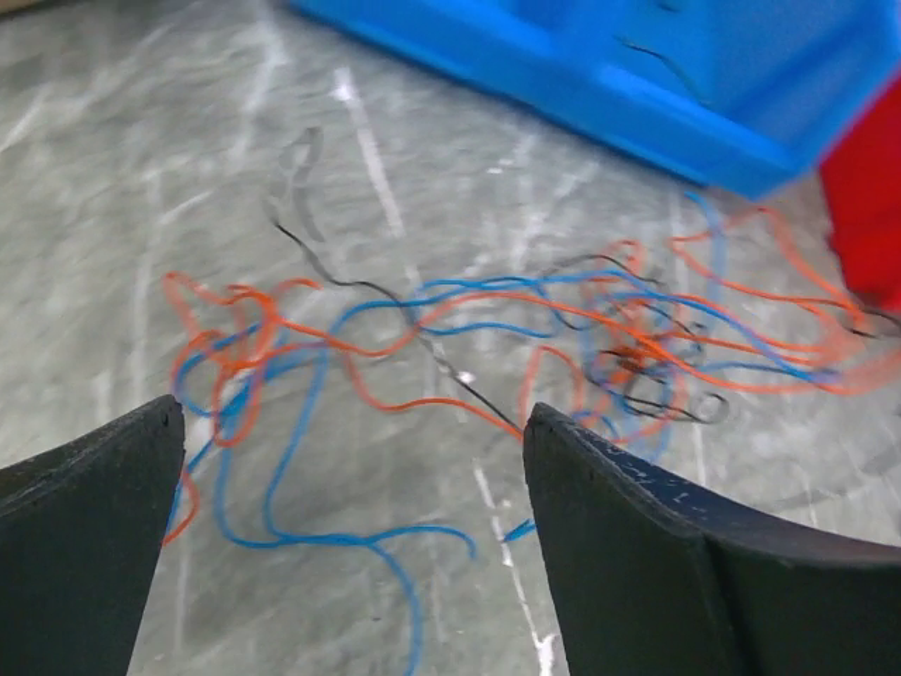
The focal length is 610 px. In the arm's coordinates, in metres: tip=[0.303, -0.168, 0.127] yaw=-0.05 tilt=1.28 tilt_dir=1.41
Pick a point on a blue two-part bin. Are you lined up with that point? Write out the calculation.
Blue two-part bin: pixel (721, 85)
Going straight down, the gripper lands at: (273, 478)
Offset right in the picture ≈ 0.276 m
Offset up in the picture ≈ 0.270 m
Picture right, in the arm's axes = (cos(yaw), sin(yaw)) = (cos(-0.05), sin(-0.05)) = (0.999, -0.050)
Picture up, in the arm's axes = (-sin(yaw), cos(yaw)) = (0.050, 0.999)
Move = offset right * picture right + offset up * picture up = 0.276 * (0.999, -0.050) + 0.270 * (0.050, 0.999) = (0.289, 0.256) m
Target = tip + move = (0.303, -0.168) + (0.289, 0.256) = (0.592, 0.088) m
Distance to move = sqrt(0.289^2 + 0.256^2) = 0.386 m
Lined up (within 0.02 m)? 0.386 >= 0.02, so no
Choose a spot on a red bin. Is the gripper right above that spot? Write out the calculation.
Red bin: pixel (900, 168)
Going straight down, the gripper lands at: (273, 478)
Offset right in the picture ≈ 0.364 m
Offset up in the picture ≈ 0.200 m
Picture right, in the arm's axes = (cos(yaw), sin(yaw)) = (cos(-0.05), sin(-0.05)) = (0.999, -0.050)
Picture up, in the arm's axes = (-sin(yaw), cos(yaw)) = (0.050, 0.999)
Move = offset right * picture right + offset up * picture up = 0.364 * (0.999, -0.050) + 0.200 * (0.050, 0.999) = (0.374, 0.182) m
Target = tip + move = (0.303, -0.168) + (0.374, 0.182) = (0.677, 0.014) m
Distance to move = sqrt(0.374^2 + 0.182^2) = 0.416 m
Lined up (within 0.02 m)? 0.416 >= 0.02, so no
